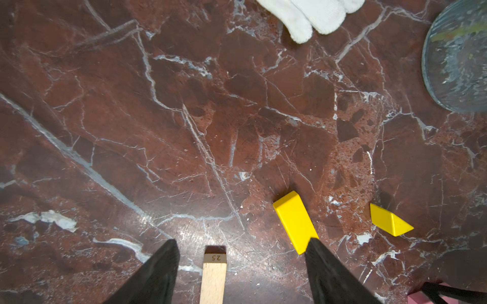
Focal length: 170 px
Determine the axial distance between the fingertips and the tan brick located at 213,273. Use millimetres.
42 mm
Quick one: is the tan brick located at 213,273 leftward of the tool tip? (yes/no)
yes
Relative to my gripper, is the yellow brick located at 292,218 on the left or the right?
right
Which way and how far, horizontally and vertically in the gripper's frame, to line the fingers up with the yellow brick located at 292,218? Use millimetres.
right: 54 mm, down: 55 mm
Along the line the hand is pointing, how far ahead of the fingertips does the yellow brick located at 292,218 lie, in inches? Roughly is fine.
3 in
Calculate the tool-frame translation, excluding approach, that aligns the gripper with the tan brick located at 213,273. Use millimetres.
left: 30 mm, down: 99 mm
